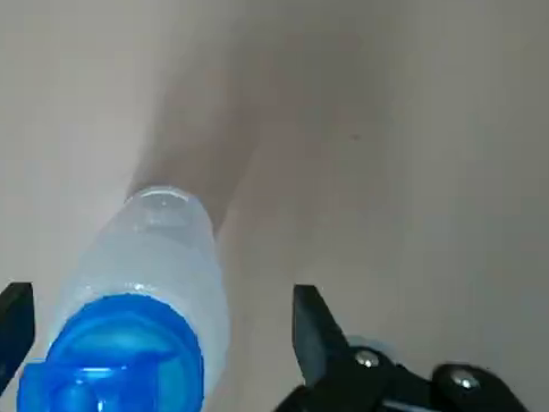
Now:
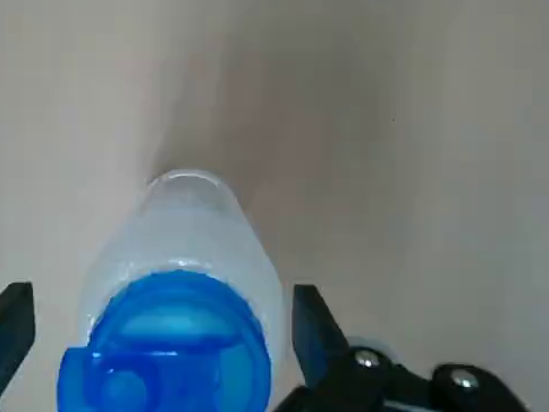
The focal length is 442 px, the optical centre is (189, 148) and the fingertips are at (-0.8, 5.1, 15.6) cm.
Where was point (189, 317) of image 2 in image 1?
[134, 335]
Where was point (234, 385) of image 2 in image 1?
[173, 394]
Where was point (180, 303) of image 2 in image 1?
[127, 323]
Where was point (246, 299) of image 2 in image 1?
[186, 318]
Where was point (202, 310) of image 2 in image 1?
[146, 329]
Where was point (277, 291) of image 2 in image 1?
[223, 308]
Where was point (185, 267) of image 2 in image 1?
[133, 290]
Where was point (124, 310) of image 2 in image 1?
[77, 330]
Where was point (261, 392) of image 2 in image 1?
[194, 400]
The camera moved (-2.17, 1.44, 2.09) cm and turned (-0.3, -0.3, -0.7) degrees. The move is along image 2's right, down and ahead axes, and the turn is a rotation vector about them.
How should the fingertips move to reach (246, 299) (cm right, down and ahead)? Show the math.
Same point in image 1: (186, 318)
Lens distortion: small
With the camera's turn undone = (186, 318) rotated by (0.3, 0.3, 0.7) degrees = (186, 315)
Shift in x = 186 - 246 = -60 px
Pixels from centre = 186 - 189 = -3 px
Depth = (focal length · move right - pixels from centre · move ahead) / shift = (442 · (-2.17) - (-3) · 2.09) / (-60) = (-959.14 - (-6.27)) / (-60) = -952.87 / (-60) = 15.9 cm
Right of the camera = (x - centre x) · depth / focal length = (246 - 189) · 15.9 / 442 = 2.1 cm
Down from the camera = (y - centre y) · depth / focal length = (299 - 148) · 15.9 / 442 = 5.4 cm
From the fingertips = (right, down, depth) - fingertips = (2.1, 5.4, 15.9) - (-0.8, 5.1, 15.6) = (2.9, 0.3, 0.3) cm
Between the fingers? maybe
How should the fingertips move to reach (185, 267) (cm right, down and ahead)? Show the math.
Same point in image 1: (133, 290)
Lens distortion: small
With the camera's turn undone = (133, 290) rotated by (0.3, 0.3, 0.7) degrees = (134, 287)
Shift in x = 134 - 185 = -51 px
Pixels from centre = 134 - 189 = -55 px
Depth = (focal length · move right - pixels from centre · move ahead) / shift = (442 · (-2.17) - (-55) · 2.09) / (-51) = (-959.14 - (-114.95)) / (-51) = -844.19 / (-51) = 16.6 cm
Right of the camera = (x - centre x) · depth / focal length = (185 - 189) · 16.6 / 442 = -0.2 cm
Down from the camera = (y - centre y) · depth / focal length = (267 - 148) · 16.6 / 442 = 4.5 cm
From the fingertips = (right, down, depth) - fingertips = (-0.2, 4.5, 16.6) - (-0.8, 5.1, 15.6) = (0.6, -0.6, 1.0) cm
Between the fingers? maybe
